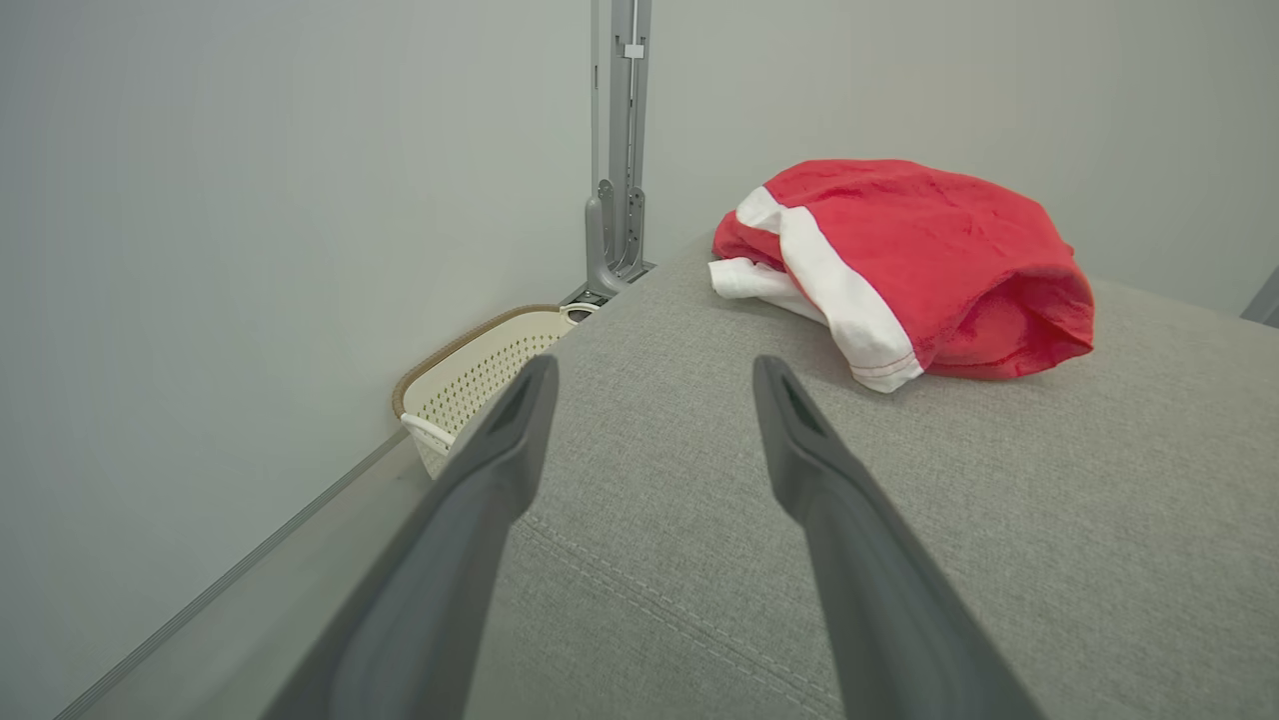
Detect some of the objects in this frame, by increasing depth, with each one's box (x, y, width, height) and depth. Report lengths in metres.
red and white cloth: [710, 160, 383, 232]; 0.273 m
beige plastic laundry basket: [392, 303, 207, 164]; 0.641 m

